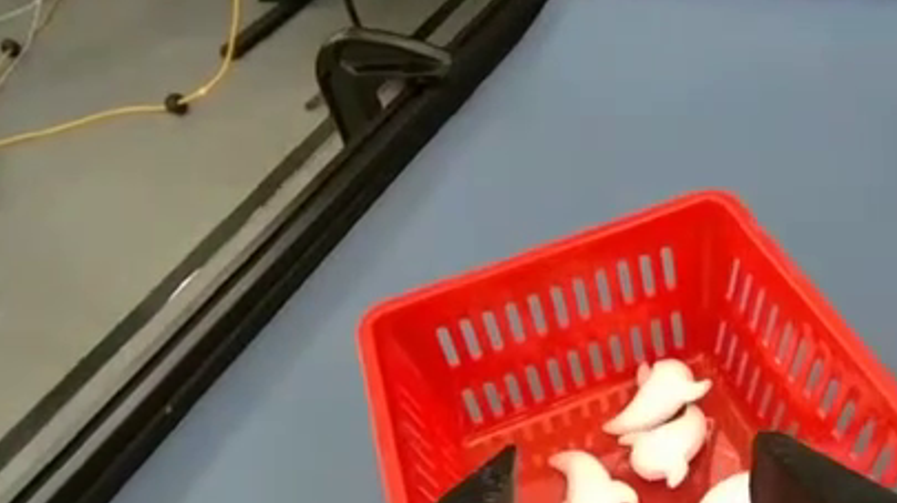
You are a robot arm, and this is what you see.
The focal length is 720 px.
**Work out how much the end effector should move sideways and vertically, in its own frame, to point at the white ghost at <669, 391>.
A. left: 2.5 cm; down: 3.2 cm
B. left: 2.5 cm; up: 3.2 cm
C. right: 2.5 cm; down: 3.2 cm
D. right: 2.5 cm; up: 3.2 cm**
C

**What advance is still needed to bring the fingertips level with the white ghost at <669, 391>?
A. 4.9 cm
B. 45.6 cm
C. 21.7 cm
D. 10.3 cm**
D

